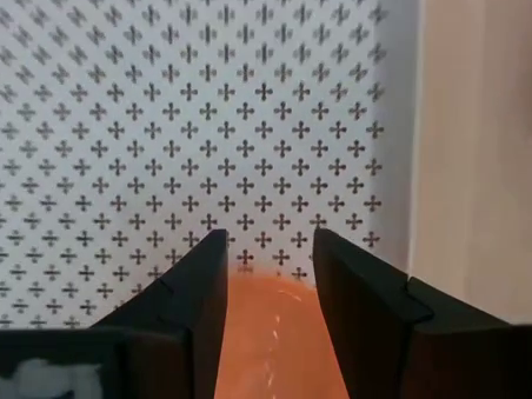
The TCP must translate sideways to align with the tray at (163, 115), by 5 cm to the left.
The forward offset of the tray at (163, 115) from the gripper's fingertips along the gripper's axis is 7 cm.
